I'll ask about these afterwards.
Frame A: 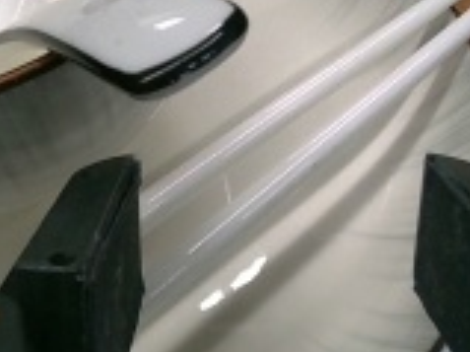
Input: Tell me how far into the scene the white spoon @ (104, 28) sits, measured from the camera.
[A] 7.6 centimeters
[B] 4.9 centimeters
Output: A
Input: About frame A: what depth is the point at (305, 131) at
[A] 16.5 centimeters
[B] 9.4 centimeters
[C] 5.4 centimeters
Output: A
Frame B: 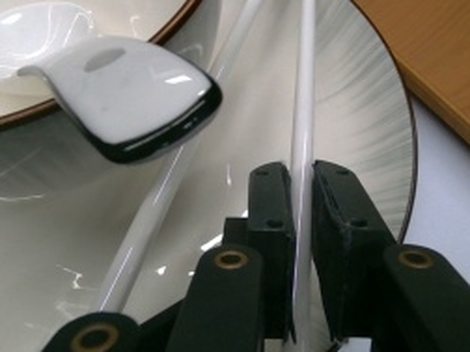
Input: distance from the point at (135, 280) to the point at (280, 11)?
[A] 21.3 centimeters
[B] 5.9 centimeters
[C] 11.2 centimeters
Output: C
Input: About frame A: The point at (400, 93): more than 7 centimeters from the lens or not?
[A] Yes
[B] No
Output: A
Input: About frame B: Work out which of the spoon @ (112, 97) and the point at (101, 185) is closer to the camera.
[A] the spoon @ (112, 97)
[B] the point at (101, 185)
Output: A
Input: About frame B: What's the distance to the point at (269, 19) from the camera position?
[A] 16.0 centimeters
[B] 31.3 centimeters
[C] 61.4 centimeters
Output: A
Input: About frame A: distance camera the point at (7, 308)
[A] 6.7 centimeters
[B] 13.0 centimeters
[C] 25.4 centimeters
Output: A
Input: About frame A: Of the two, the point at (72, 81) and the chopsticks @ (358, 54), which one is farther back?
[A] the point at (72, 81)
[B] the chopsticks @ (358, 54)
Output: B
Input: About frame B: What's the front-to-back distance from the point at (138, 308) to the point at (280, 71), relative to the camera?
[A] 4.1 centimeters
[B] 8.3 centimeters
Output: A
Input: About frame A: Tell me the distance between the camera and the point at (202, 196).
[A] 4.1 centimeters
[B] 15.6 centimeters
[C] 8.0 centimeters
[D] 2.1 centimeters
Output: B
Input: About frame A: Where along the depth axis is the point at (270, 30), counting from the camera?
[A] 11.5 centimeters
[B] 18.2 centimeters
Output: B
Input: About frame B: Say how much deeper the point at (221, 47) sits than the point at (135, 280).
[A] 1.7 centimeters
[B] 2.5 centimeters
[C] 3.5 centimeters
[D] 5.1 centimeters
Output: C
